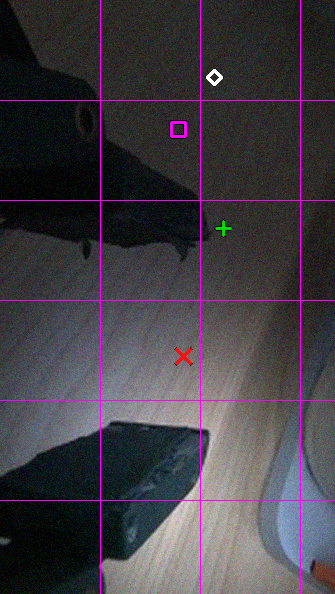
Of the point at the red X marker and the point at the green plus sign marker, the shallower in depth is the point at the red X marker.
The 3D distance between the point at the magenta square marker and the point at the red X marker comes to 4.9 inches.
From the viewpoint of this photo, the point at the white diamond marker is 11.6 inches away.
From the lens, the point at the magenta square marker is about 10.5 inches away.
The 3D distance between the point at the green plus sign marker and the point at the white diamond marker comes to 3.9 inches.
